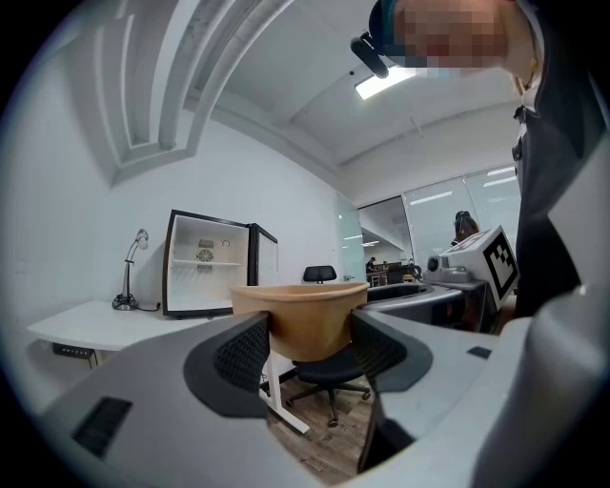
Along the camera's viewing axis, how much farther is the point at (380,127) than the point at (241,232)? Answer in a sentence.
Relative to the point at (241,232), the point at (380,127) is further back by 1.24 m.
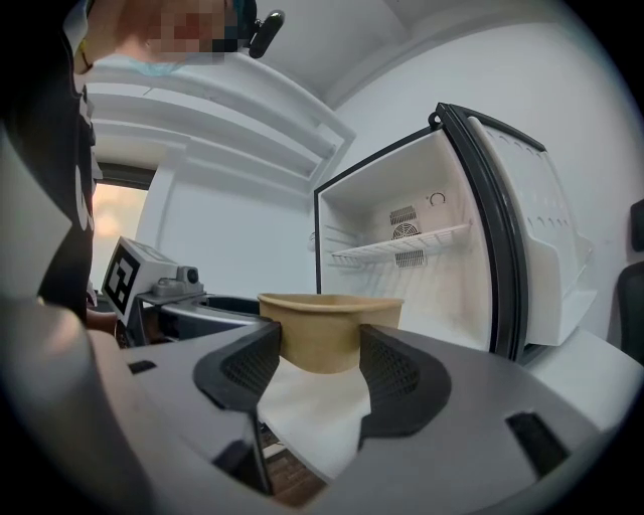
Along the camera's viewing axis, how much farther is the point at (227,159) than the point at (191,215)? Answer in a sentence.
Relative to the point at (191,215), the point at (227,159) is further back by 0.15 m.
